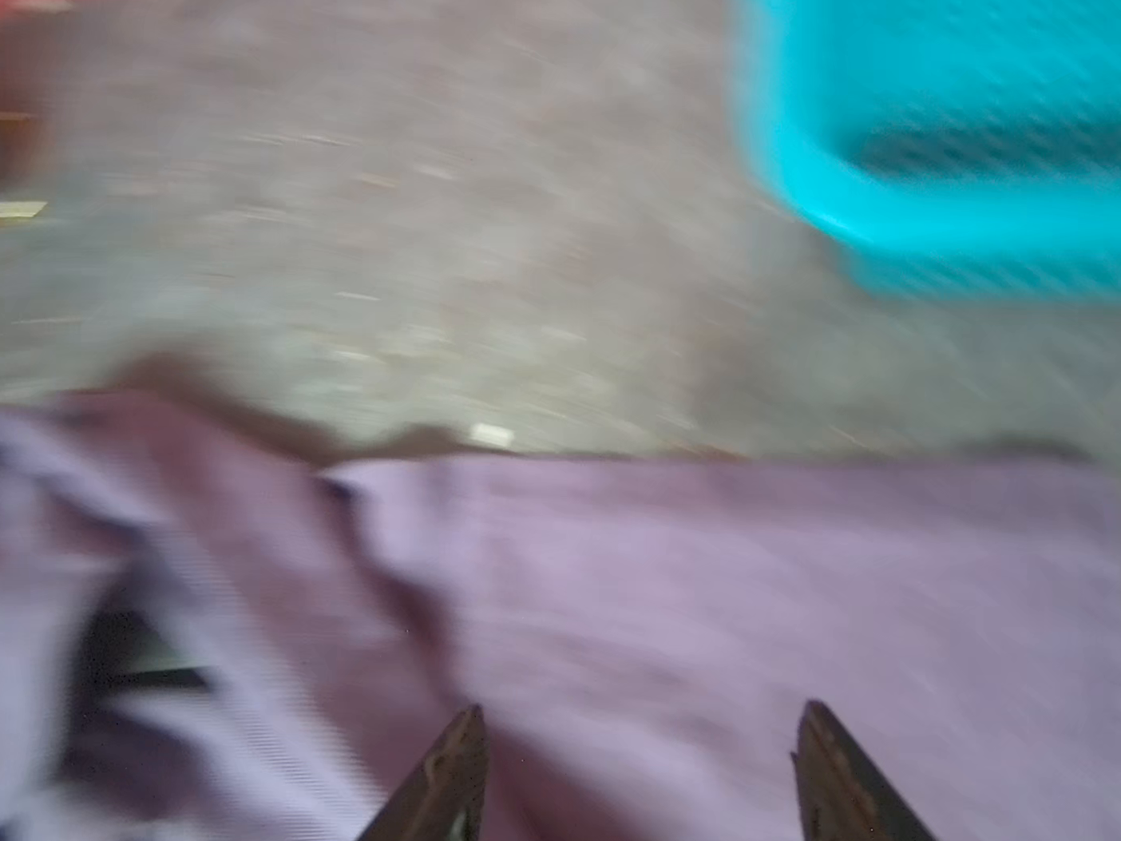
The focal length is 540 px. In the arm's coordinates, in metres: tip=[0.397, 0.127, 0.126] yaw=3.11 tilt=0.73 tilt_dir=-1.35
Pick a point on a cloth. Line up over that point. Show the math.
Cloth: pixel (640, 604)
Where the gripper would land: (695, 650)
Error right in the picture ≈ -0.020 m
Error up in the picture ≈ 0.015 m
Picture right, in the arm's axes = (cos(yaw), sin(yaw)) = (cos(3.11), sin(3.11)) = (-1.000, 0.032)
Picture up, in the arm's axes = (-sin(yaw), cos(yaw)) = (-0.032, -1.000)
Move = error right · picture right + error up · picture up = -0.020 · (-1.000, 0.032) + 0.015 · (-0.032, -1.000) = (0.020, -0.016) m
Target = tip + move = (0.397, 0.127) + (0.020, -0.016) = (0.417, 0.111) m
Length of the move = √(0.020² + (-0.016)²) = 0.026 m
Lined up to begin with (within 0.02 m)? 0.026 ≥ 0.02, so no
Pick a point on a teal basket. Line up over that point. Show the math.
Teal basket: pixel (1029, 132)
Where the gripper would land: (695, 650)
Error right in the picture ≈ 0.136 m
Error up in the picture ≈ 0.180 m
Picture right, in the arm's axes = (cos(yaw), sin(yaw)) = (cos(3.11), sin(3.11)) = (-1.000, 0.032)
Picture up, in the arm's axes = (-sin(yaw), cos(yaw)) = (-0.032, -1.000)
Move = error right · picture right + error up · picture up = 0.136 · (-1.000, 0.032) + 0.180 · (-0.032, -1.000) = (-0.142, -0.176) m
Target = tip + move = (0.397, 0.127) + (-0.142, -0.176) = (0.255, -0.049) m
Length of the move = √((-0.142)² + (-0.176)²) = 0.226 m
Lined up to begin with (within 0.02 m)? 0.226 ≥ 0.02, so no
